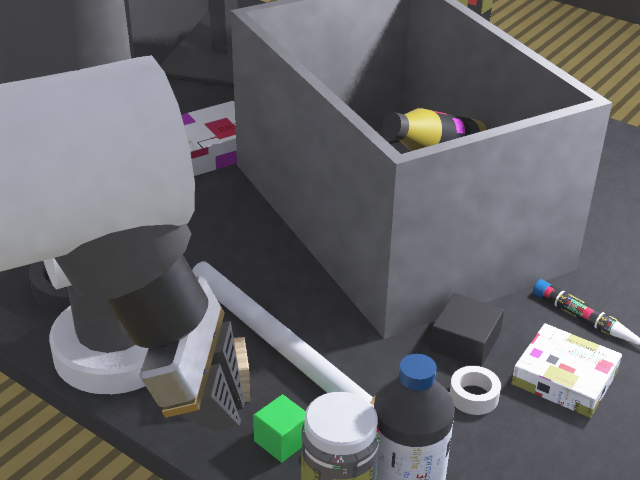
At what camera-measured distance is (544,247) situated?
1123 millimetres

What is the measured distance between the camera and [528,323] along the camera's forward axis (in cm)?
110.0

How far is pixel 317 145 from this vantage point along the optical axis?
1093 mm

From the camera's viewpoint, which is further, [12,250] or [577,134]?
[577,134]

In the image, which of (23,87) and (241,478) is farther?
(241,478)

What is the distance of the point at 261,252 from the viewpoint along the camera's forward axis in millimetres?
1194

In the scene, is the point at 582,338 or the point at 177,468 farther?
the point at 582,338

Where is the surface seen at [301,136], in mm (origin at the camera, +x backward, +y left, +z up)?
(-1125, 21, 115)

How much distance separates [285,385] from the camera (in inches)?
40.15

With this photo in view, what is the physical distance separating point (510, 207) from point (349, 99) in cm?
37.2

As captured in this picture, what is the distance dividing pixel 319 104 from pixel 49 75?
546mm

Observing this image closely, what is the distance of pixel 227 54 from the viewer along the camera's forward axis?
157.8 centimetres

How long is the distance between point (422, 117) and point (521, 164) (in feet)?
0.542

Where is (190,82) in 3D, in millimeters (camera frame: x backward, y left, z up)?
(-1525, 195, 237)

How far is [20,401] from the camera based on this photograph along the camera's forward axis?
2.198 metres

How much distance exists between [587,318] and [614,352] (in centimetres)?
7.2

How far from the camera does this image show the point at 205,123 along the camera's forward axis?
53.22 inches

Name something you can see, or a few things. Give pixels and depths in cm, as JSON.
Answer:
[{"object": "bottle", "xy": [428, 128], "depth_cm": 115.2}, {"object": "monitor", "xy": [172, 25], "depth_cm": 141.3}]
